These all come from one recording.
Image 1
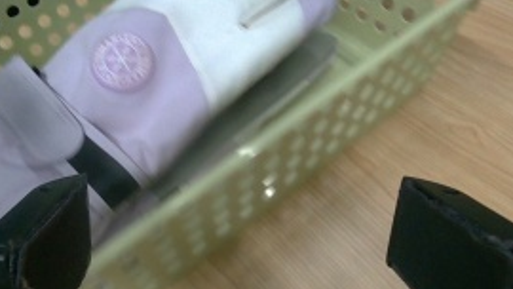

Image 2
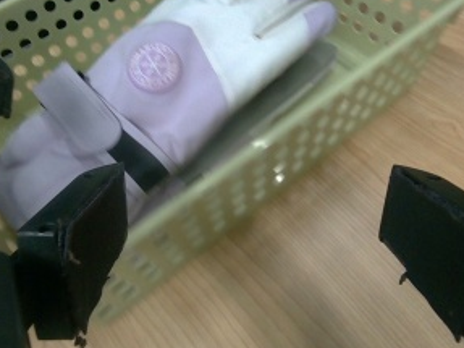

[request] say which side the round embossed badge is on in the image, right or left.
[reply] left
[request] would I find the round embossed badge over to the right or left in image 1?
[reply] left
